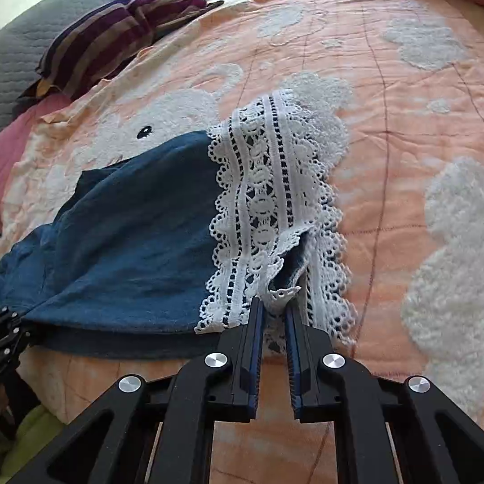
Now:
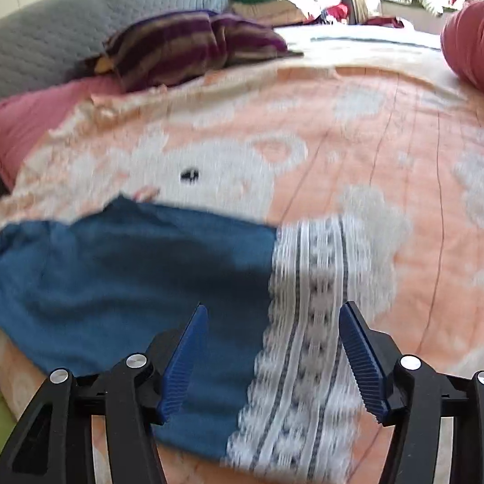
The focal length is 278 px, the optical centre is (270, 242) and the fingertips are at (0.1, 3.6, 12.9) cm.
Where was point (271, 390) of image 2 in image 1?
[232, 246]
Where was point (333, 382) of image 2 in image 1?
[293, 222]
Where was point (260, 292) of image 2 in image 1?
[205, 165]
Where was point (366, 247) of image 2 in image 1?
[294, 98]
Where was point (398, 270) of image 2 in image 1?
[345, 119]
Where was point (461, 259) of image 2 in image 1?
[408, 95]
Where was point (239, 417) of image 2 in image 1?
[207, 281]
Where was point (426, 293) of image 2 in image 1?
[378, 127]
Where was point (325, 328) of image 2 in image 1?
[267, 168]
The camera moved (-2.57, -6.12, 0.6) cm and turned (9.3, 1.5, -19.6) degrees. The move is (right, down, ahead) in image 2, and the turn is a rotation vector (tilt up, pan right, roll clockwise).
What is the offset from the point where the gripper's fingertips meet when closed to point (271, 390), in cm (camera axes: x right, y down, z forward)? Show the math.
Match in image 1: (232, 246)
Lens distortion: too large to triangulate
Depth ≈ 15.0 cm
Right of the camera ≈ 0.1 cm
Down from the camera ≈ 8.9 cm
From the fingertips = (right, down, depth) − fingertips = (0.1, 8.9, 15.0) − (0.1, 3.6, 12.9) = (0.0, 5.3, 2.1) cm
Is that point where the fingertips would close? no
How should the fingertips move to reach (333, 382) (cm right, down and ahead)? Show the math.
Match in image 1: (293, 222)
Lens distortion: too large to triangulate
Depth ≈ 14.7 cm
Right of the camera ≈ 3.8 cm
Down from the camera ≈ 8.4 cm
From the fingertips = (right, down, depth) − fingertips = (3.8, 8.4, 14.7) − (0.1, 3.6, 12.9) = (3.7, 4.8, 1.8) cm
Is that point where the fingertips would close? no
